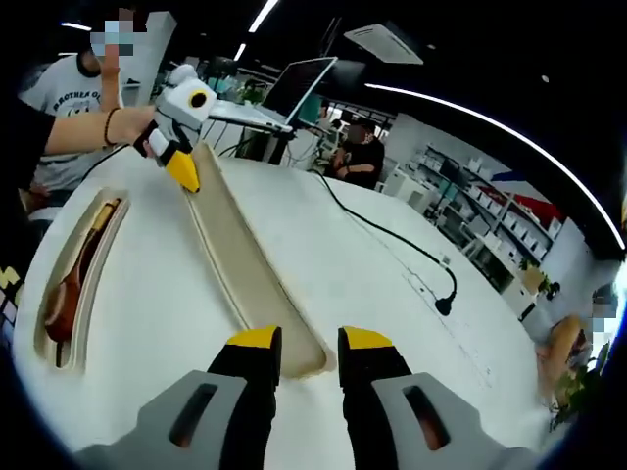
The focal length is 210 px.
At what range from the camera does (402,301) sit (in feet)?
0.937

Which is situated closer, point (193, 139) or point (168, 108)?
point (168, 108)

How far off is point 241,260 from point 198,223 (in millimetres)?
63

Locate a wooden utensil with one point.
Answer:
(70, 294)

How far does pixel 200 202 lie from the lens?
0.592 ft

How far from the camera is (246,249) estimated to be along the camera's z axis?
0.522 ft

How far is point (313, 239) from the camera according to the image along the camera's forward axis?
0.329 meters

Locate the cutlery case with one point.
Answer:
(97, 268)

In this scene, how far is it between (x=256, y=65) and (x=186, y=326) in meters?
5.684

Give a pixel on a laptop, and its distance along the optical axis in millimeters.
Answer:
[304, 84], 461 millimeters

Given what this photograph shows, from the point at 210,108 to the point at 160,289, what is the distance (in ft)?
0.790

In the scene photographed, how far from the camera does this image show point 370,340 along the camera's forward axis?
8.5 cm

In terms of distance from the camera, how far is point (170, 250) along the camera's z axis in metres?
0.189

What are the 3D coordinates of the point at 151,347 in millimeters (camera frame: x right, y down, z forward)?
(-121, 85, 104)

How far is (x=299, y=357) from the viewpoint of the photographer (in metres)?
0.130

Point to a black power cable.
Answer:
(392, 235)

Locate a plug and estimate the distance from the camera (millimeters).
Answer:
(446, 305), 290 millimeters

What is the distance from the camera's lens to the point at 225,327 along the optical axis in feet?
0.502

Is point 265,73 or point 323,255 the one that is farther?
point 265,73

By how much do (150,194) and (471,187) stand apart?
5.050 meters

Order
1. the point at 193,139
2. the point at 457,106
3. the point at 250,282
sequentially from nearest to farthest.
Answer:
1. the point at 250,282
2. the point at 193,139
3. the point at 457,106

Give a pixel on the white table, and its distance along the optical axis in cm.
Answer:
(392,323), 23.6 cm

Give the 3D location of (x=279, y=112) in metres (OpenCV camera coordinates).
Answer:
(-0.090, -0.355, 0.516)
